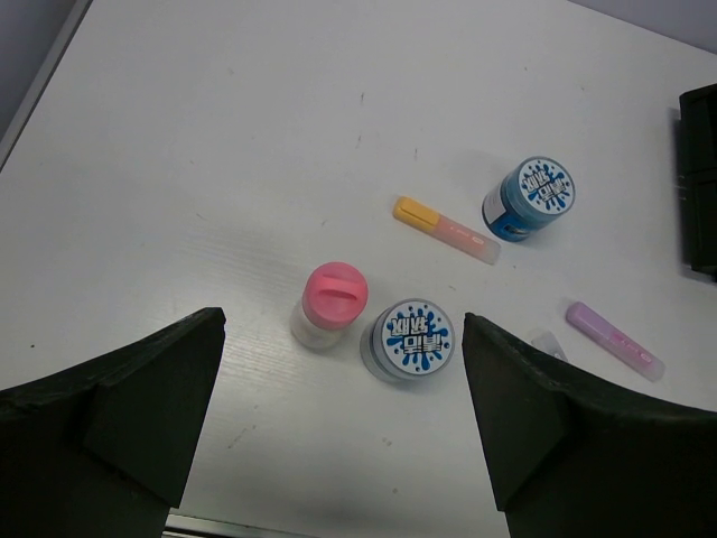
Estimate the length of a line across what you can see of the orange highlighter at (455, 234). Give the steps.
True span ≈ 11.9 cm
Opposite edges: (395, 204), (497, 255)
Span in pixels = √((497 − 395)² + (255 − 204)²) = 114 px
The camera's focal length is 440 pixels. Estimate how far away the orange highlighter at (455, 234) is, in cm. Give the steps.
Distance = focal length × true span / span in pixels = 440 × 11.9 / 114 = 45.9 cm
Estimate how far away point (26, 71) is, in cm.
42.5
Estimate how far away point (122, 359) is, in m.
0.097
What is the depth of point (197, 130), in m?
0.435
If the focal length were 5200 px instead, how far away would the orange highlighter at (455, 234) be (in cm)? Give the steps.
Distance = focal length × true span / span in pixels = 5200 × 11.9 / 114 = 542.8 cm
